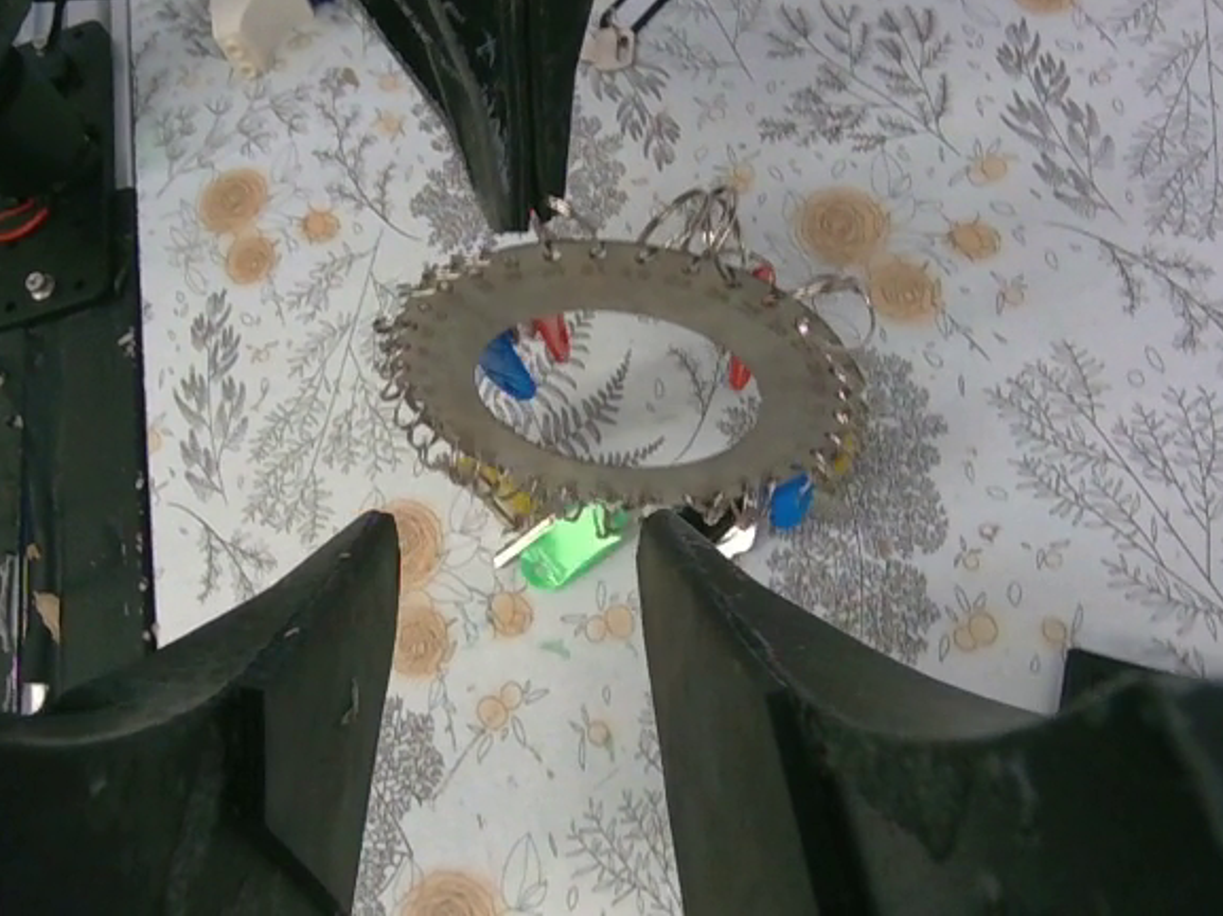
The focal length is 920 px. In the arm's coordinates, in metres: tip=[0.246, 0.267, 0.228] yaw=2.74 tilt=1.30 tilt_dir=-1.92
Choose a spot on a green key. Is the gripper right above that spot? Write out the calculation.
Green key: at (569, 543)
Going straight down, the gripper lands at: (640, 698)
Error right in the image ≈ -0.024 m
Error up in the image ≈ 0.058 m
Image right, in the arm's axes = (cos(yaw), sin(yaw)) = (cos(2.74), sin(2.74)) = (-0.920, 0.391)
Image up, in the arm's axes = (-sin(yaw), cos(yaw)) = (-0.391, -0.920)
Move = error right × image right + error up × image up = -0.024 × (-0.920, 0.391) + 0.058 × (-0.391, -0.920) = (-0.001, -0.063) m
Goal = tip + move = (0.246, 0.267) + (-0.001, -0.063) = (0.245, 0.204) m
Distance to move = √((-0.001)² + (-0.063)²) = 0.063 m
Lined up (within 0.02 m)? 0.063 ≥ 0.02, so no
